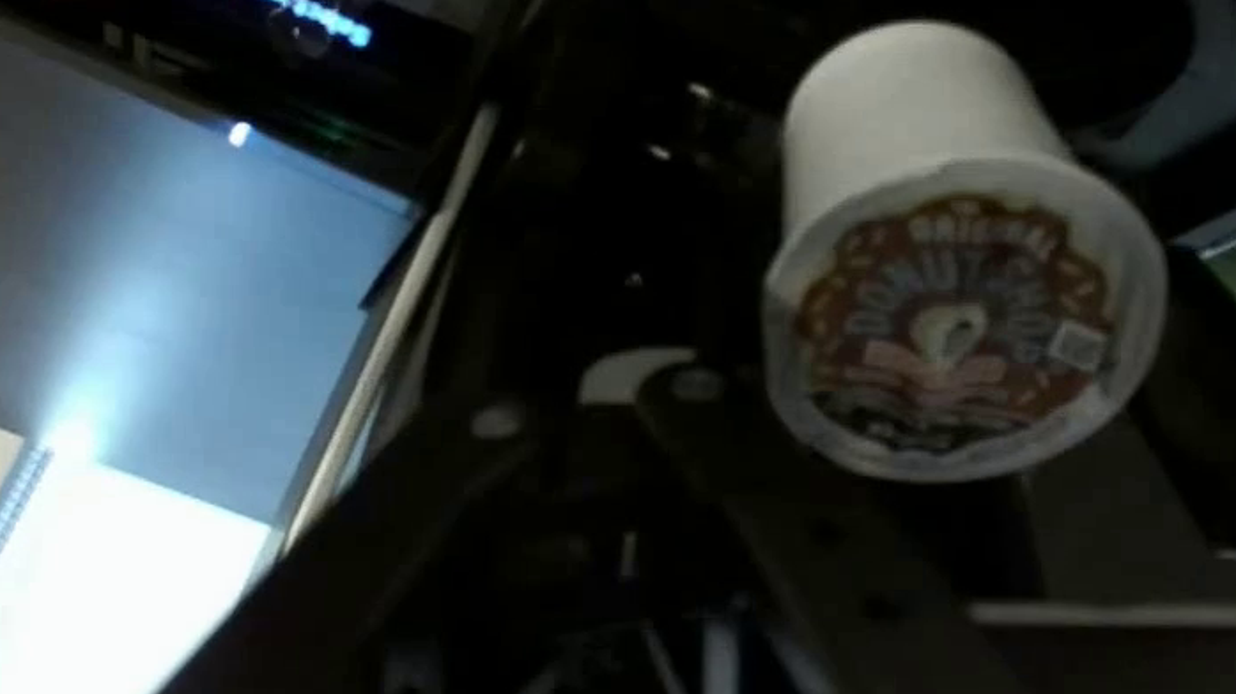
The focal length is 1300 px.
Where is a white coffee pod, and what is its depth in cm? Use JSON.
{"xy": [967, 278], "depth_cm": 14.4}
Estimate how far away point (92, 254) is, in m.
0.248
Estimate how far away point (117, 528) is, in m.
0.756
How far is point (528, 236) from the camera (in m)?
0.204
